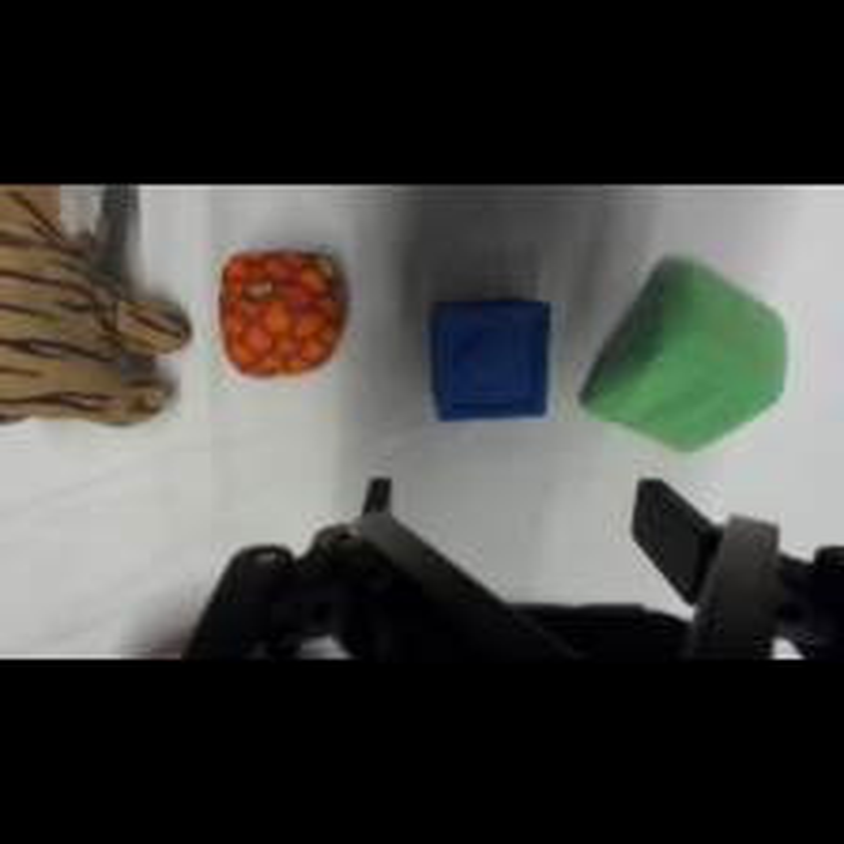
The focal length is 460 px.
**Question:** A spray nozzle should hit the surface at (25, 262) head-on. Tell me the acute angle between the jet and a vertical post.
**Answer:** 51°

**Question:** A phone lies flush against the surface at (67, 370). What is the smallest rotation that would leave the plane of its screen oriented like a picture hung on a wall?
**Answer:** 37°

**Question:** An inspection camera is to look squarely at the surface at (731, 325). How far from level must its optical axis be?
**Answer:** 49°

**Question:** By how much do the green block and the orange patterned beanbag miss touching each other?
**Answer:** 14.5 cm

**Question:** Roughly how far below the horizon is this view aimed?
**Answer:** 75°

